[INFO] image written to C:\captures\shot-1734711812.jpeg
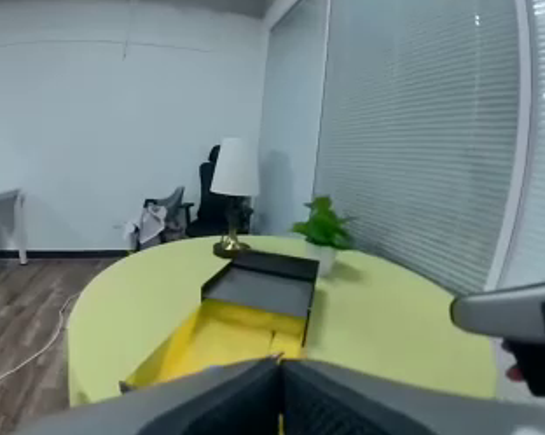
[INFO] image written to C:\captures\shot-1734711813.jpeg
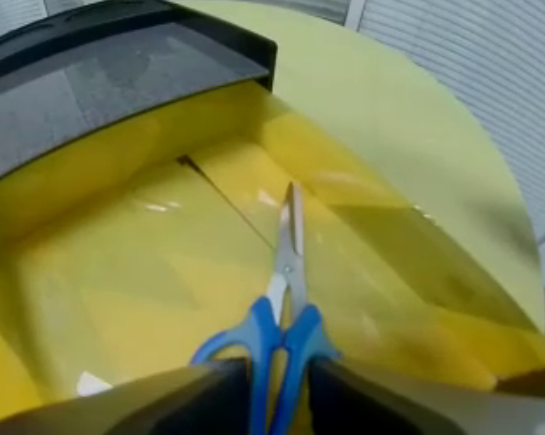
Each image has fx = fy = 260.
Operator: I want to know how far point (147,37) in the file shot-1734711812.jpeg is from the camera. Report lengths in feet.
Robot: Close to 7.1 feet.
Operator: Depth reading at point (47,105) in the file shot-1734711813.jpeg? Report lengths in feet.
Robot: I'd estimate 0.4 feet.
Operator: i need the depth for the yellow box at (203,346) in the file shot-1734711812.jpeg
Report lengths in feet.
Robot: It's 1.3 feet away.
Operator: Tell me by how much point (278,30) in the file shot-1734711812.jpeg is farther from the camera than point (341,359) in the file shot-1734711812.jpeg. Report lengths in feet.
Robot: 5.7 feet more distance.
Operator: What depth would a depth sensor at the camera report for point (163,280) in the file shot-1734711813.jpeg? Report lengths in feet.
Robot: Approximately 0.4 feet.
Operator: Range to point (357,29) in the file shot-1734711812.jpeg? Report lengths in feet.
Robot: That's 3.8 feet.
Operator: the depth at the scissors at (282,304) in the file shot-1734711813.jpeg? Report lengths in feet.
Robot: Close to 0.4 feet.
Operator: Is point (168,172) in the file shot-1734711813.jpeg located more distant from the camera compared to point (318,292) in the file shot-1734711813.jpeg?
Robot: yes
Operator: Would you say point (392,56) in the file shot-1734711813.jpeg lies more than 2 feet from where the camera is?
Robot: no
